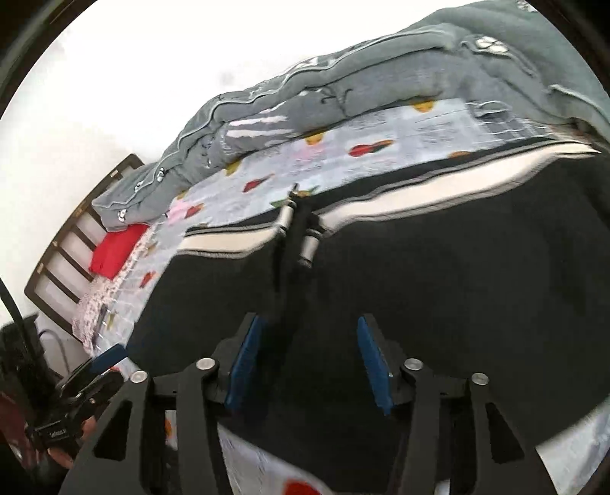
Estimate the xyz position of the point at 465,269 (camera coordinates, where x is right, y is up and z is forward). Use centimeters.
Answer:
(11.1, -0.8, 14.1)

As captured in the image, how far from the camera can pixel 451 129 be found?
29.5cm

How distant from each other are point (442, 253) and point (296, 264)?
0.427 feet

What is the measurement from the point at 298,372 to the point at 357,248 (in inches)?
4.51

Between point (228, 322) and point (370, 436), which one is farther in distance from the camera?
point (228, 322)

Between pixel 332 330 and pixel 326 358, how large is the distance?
23 mm

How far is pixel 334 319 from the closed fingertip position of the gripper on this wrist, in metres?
0.05

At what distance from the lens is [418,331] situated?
137 millimetres

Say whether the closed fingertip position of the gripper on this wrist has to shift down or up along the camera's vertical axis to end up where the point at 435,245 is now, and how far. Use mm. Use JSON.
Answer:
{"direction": "up", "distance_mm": 48}

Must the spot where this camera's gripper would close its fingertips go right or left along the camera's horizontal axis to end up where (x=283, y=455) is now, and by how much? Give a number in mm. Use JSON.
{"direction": "left", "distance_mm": 19}

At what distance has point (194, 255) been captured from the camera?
319 millimetres

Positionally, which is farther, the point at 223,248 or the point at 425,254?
the point at 223,248

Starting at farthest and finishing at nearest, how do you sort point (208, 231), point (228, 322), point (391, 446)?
point (208, 231) → point (228, 322) → point (391, 446)

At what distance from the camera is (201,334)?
221mm

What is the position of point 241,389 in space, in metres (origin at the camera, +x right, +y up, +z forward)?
(-0.024, -0.047, 0.073)

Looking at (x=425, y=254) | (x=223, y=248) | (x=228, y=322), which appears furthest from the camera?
(x=223, y=248)

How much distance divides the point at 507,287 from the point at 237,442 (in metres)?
0.24

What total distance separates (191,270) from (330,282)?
208 millimetres

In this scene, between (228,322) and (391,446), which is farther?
(228,322)

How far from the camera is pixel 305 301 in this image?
7.78 inches

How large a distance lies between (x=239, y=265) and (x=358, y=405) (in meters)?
0.19

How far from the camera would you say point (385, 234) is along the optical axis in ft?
0.64

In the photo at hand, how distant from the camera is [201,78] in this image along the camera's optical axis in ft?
2.12

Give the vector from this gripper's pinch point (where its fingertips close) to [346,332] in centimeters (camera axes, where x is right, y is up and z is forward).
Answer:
(2.6, -1.7, 3.5)

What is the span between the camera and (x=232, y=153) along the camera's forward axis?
1.804 feet

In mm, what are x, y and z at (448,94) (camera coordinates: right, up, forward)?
(262, 311, 302)

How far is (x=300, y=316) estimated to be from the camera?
0.19 m
